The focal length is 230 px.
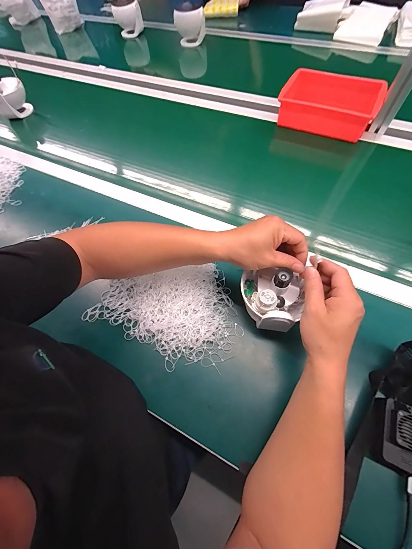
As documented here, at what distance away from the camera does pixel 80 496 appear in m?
0.190

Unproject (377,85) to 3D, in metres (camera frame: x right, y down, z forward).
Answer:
(0.450, -0.494, 0.600)

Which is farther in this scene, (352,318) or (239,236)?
(239,236)

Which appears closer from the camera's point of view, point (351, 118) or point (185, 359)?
point (185, 359)

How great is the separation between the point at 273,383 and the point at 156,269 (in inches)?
10.25

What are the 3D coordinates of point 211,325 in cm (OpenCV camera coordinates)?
(1.0, 9.0, 40.2)

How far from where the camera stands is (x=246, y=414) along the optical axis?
0.347 m

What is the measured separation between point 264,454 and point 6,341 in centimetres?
32.9

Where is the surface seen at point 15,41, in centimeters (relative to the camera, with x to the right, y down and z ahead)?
(-125.5, -153.6, 150.7)

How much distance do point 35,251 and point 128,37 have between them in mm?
1353

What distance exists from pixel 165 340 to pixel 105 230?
205 mm

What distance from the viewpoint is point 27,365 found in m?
0.237

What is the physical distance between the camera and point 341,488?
0.814 ft

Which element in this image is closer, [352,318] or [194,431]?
[352,318]

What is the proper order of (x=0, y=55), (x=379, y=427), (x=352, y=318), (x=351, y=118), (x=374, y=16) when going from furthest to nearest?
(x=0, y=55), (x=374, y=16), (x=351, y=118), (x=379, y=427), (x=352, y=318)

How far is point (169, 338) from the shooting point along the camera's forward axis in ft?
1.297

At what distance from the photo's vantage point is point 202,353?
391mm

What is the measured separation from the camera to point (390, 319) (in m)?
0.404

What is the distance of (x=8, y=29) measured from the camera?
4.788 feet

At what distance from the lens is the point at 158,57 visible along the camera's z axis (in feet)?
3.711

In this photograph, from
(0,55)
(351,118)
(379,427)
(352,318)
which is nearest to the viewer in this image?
(352,318)

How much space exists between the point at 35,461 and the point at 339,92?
96.6 cm

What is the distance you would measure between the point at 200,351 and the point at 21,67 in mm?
1413
